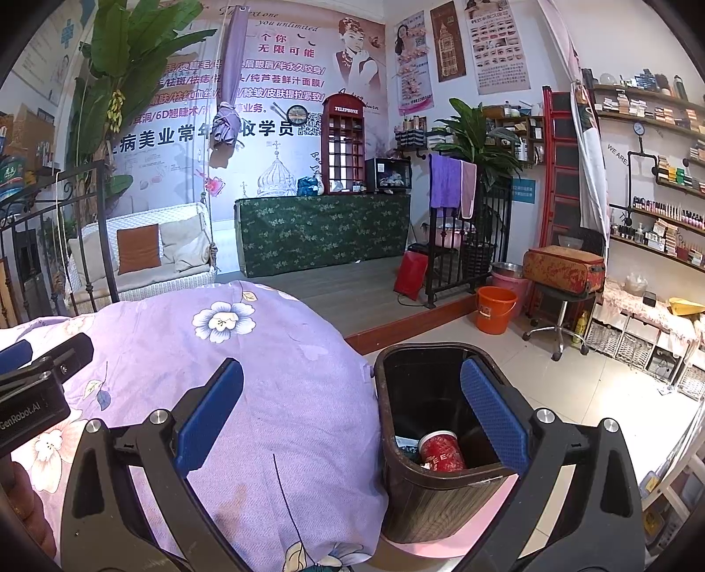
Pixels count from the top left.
Operator: Can you tell how far point <250, 115> is from the camera?
Robot: Approximately 2.42 metres
Operator: Tell me which of point <338, 320> and point <375, 175> is more distant from the lens.
Robot: Point <375, 175>
Operator: How far into the scene is point <204, 244>, counting from the camera?
Robot: Approximately 1.61 metres
Operator: Looking at this photo, would you say point <344, 400> is nearer to the camera than point <309, 435>? (yes/no)
Robot: No
Operator: Report the depth value at point <297, 105>.
Robot: Approximately 2.64 metres
Operator: Point <309, 435> to point <204, 244>, how far?
Robot: Approximately 1.71 metres
